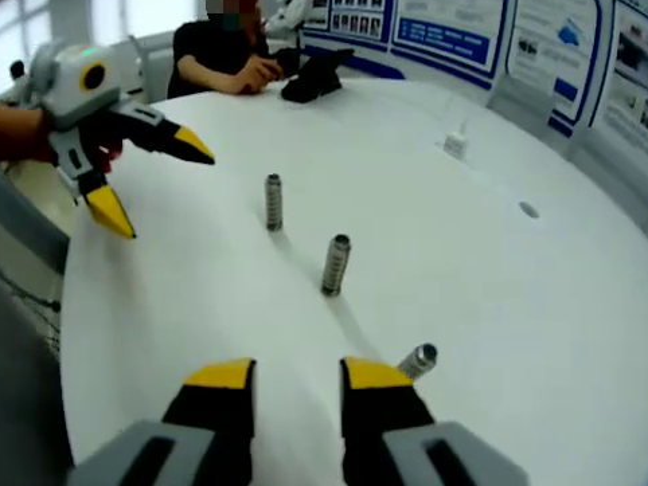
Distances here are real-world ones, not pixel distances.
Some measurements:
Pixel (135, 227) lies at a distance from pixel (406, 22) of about 114 inches.
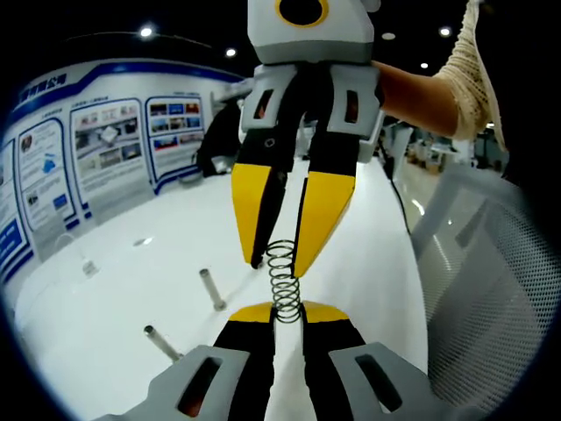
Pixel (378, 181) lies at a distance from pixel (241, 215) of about 28 inches.
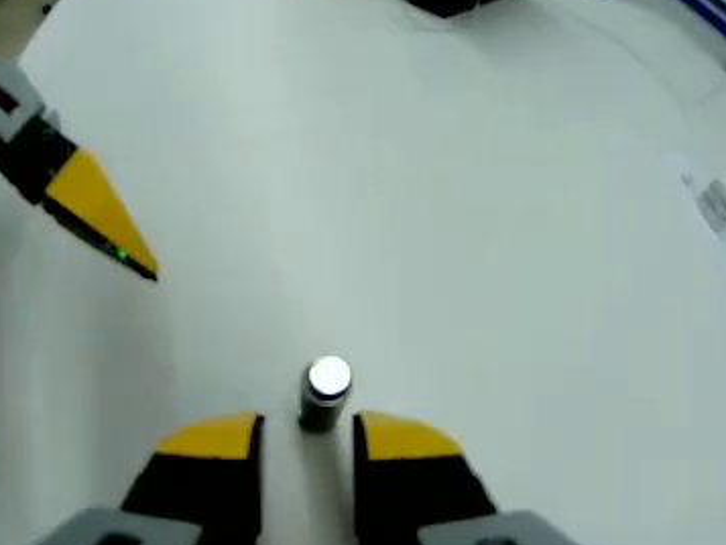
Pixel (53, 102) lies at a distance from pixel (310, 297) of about 10 inches.
